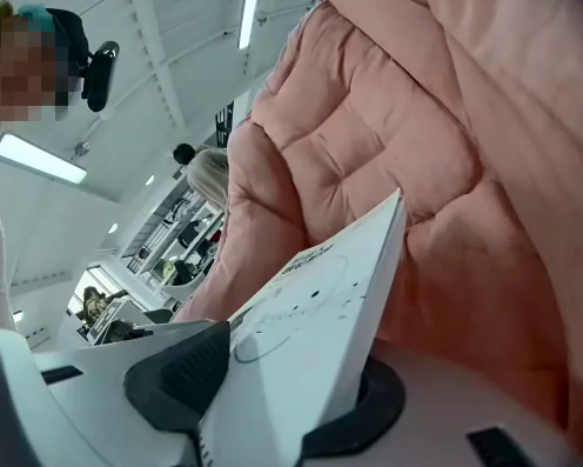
Q: Tell me whether the spot at pixel (364, 97) is closer to the camera than the spot at pixel (99, 197).
A: Yes
Q: What's the camera depth reading for the spot at pixel (302, 111)?
A: Roughly 14.7 in
Q: How far does the spot at pixel (384, 142) lie from the point of view of this shot?
A: Roughly 12.0 in
Q: What's the straight distance from the spot at pixel (424, 214) over to the spot at pixel (374, 126)?
A: Roughly 7.5 in
Q: What depth would a depth sensor at the camera report for the spot at pixel (424, 214)?
A: Roughly 10.5 in
Q: Let me know the depth of the spot at pixel (408, 239).
A: Roughly 11.6 in
Q: Estimate depth: the spot at pixel (374, 126).
A: Roughly 12.3 in
Q: How far from the spot at pixel (384, 142) is the spot at pixel (408, 239)?
A: Roughly 7.1 in
